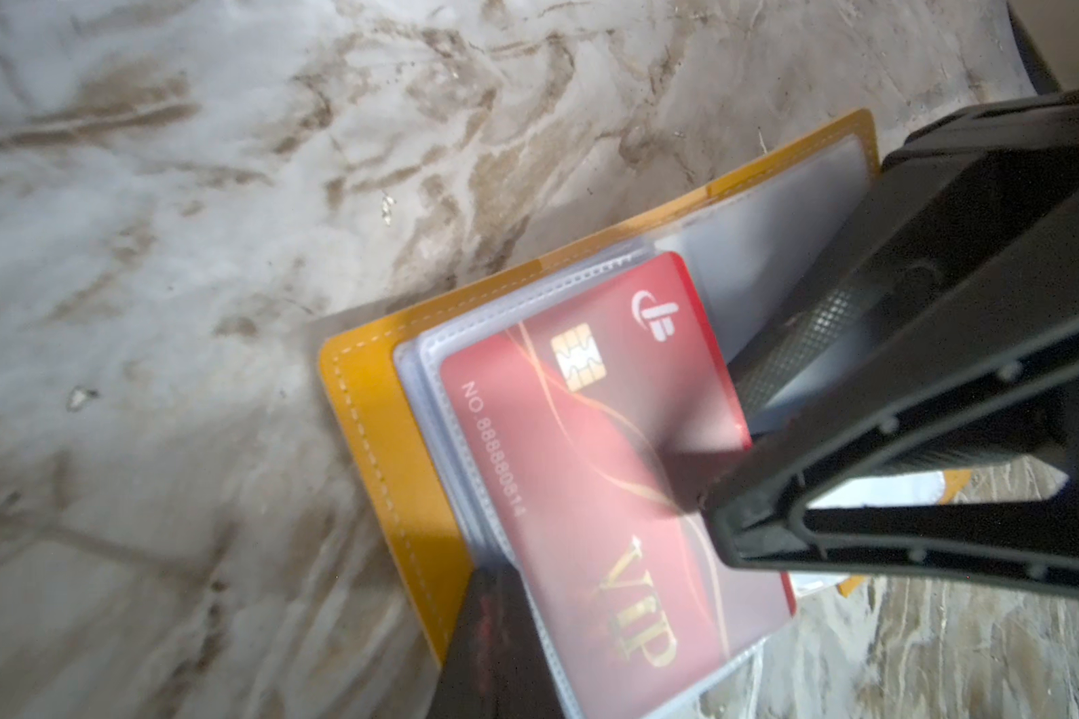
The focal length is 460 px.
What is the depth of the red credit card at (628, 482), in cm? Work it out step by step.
True size ≈ 8.0 cm
Edge pixels: (556, 304), (707, 676)
Size in the image = √((707 − 556)² + (676 − 304)²) = 401 px
Distance = focal length × true size ÷ size in the image = 460 × 8.0 ÷ 401 = 9.2 cm
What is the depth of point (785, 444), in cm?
7.7
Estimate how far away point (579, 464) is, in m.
0.09
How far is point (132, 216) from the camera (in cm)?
8.3
